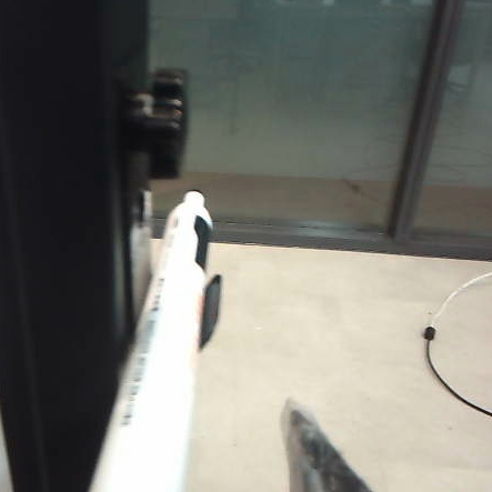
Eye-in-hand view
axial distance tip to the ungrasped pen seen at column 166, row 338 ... 2 centimetres
